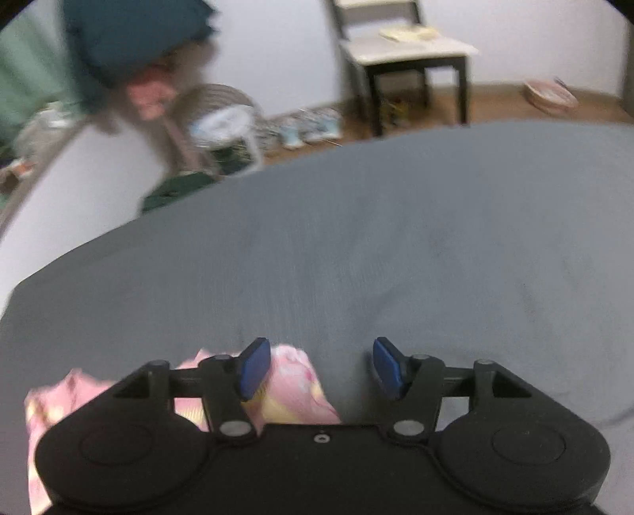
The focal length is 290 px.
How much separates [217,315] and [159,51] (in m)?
0.990

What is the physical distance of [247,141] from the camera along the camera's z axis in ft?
3.386

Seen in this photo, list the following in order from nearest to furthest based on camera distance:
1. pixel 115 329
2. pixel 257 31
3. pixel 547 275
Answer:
pixel 547 275 → pixel 115 329 → pixel 257 31

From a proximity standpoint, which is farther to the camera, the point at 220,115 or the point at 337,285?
the point at 220,115

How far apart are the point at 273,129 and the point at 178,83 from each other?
0.532 m

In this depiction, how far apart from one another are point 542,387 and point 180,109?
1505 millimetres

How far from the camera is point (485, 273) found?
0.657 feet

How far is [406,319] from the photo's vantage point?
0.200 m

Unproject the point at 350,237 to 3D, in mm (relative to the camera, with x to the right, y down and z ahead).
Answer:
(23, -31, 249)

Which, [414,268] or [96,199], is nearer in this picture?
[414,268]

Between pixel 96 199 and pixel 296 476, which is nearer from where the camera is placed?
pixel 296 476

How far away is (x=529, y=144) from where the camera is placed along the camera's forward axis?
0.265 m

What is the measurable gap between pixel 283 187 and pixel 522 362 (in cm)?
27.4

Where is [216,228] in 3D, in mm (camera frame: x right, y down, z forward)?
(-113, -48, 297)

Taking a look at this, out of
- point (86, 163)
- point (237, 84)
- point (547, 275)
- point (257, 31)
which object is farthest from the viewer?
point (237, 84)

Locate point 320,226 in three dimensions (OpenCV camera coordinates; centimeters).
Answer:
(-0.3, -4.2, 26.3)

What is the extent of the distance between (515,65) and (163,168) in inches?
76.77

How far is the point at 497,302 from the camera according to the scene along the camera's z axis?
18.7 cm

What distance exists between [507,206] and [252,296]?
24.0cm

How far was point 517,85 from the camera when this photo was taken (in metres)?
1.152

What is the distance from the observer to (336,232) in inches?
10.07

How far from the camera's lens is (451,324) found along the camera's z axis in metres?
0.189

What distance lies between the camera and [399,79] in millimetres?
1174
